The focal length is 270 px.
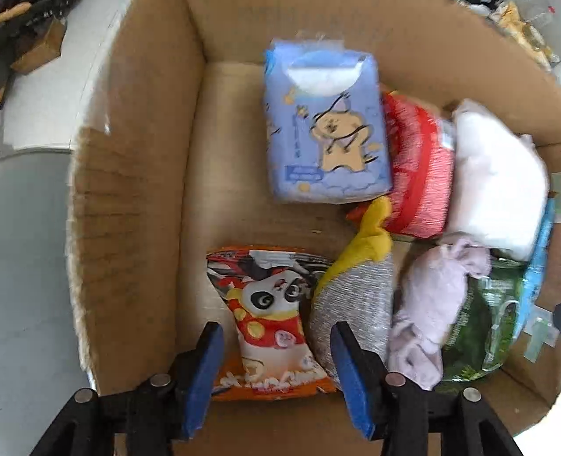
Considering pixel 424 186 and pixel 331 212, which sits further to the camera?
pixel 331 212

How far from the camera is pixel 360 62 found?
0.139m

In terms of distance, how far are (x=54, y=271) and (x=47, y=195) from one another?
0.196 feet

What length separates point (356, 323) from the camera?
0.137 metres

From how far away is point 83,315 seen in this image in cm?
7.0

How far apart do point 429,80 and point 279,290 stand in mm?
174

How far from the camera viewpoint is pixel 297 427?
136 millimetres

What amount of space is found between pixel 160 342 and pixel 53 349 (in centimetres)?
12.4

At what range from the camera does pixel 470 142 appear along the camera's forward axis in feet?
0.472

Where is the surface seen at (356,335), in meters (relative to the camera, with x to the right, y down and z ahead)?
(0.043, 0.059, 0.139)

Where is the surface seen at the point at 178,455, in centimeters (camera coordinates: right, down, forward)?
(-5.5, 12.0, 9.8)

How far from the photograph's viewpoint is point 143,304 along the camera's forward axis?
0.115 meters

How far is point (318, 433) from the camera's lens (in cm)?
13.0

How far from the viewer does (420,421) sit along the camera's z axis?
0.051 metres

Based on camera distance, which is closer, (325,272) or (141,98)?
(141,98)

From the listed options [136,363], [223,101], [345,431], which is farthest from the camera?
[223,101]

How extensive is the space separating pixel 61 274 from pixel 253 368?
0.174 m

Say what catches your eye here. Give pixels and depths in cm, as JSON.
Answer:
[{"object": "grey pouch", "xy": [353, 309], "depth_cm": 13.6}, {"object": "orange pack", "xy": [268, 332], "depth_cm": 13.3}, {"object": "box", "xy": [132, 203], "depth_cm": 10.2}, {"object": "lilac cloth", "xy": [432, 305], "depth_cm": 15.0}]
